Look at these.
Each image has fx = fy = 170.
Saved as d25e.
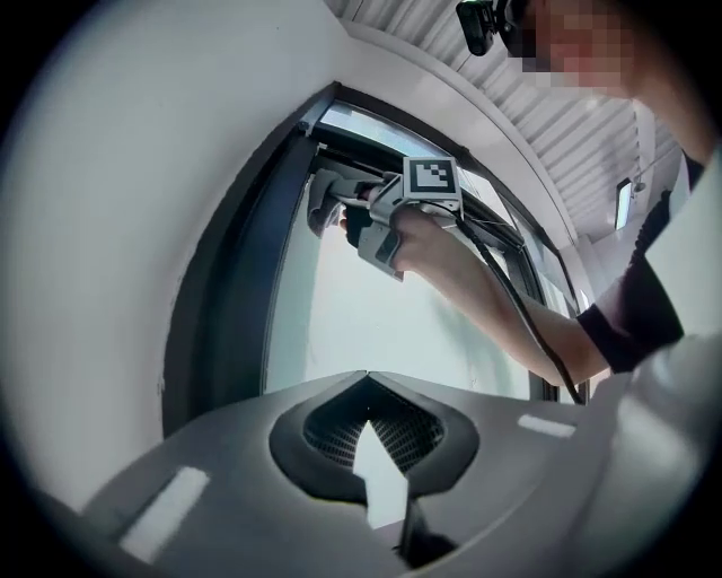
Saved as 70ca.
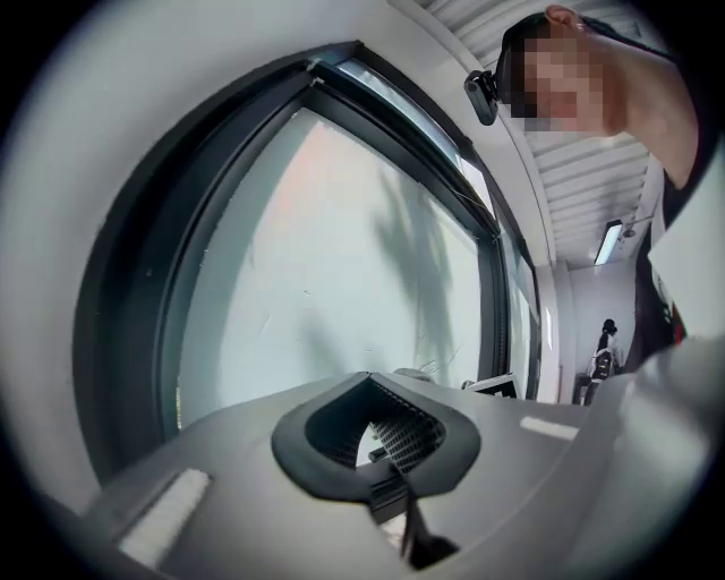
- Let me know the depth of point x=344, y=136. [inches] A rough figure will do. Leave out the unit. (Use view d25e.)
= 11
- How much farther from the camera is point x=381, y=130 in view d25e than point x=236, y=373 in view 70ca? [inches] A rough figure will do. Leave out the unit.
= 20
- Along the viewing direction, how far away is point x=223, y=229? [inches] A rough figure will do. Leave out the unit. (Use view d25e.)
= 6
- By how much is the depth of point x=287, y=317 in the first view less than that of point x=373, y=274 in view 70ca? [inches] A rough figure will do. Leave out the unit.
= 3
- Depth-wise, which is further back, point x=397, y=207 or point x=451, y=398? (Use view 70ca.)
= point x=397, y=207
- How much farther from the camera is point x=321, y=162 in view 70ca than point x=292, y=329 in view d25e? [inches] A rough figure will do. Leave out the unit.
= 2
